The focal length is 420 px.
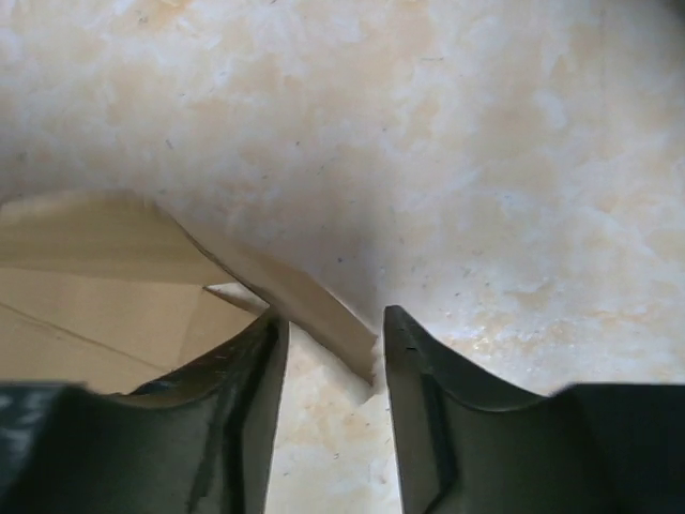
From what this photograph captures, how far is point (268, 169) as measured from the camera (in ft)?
0.847

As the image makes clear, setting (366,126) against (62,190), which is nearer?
(366,126)

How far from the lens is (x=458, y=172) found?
0.803ft

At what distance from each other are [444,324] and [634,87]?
171 mm

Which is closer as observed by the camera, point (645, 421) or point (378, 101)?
point (645, 421)

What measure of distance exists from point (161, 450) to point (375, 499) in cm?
23.8

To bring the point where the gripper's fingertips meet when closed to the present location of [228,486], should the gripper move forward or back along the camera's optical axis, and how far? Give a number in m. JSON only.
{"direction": "back", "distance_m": 0.076}

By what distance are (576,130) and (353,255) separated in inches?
5.75

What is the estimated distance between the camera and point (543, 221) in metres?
0.239

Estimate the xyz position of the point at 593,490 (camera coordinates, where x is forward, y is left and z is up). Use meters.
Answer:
(0.033, -0.020, -0.018)

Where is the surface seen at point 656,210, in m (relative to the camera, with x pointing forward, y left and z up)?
(0.232, -0.176, 0.028)

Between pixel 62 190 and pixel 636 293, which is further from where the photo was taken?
pixel 62 190

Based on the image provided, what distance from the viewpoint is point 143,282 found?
26.6 centimetres

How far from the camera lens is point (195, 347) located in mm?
263

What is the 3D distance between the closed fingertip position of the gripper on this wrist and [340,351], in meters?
0.109

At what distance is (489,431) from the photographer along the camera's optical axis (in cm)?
4.6

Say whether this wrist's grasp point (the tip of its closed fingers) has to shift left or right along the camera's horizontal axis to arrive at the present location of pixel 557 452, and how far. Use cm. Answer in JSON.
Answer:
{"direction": "right", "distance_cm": 2.3}

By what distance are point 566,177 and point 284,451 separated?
0.766 ft

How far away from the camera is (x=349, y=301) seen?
0.252 meters

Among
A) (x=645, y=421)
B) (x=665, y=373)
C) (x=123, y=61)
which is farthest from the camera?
(x=123, y=61)

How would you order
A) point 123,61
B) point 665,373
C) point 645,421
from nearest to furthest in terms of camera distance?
point 645,421 < point 665,373 < point 123,61

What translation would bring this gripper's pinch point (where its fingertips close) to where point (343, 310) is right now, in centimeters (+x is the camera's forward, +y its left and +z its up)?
(10.3, -0.4, -1.0)

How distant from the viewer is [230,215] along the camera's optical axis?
10.28 inches

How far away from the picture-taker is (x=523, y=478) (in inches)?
1.75

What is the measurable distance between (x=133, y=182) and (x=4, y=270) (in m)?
0.107

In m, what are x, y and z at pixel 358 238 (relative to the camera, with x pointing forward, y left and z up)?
(0.252, -0.009, 0.013)

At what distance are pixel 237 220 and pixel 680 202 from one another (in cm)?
25.5
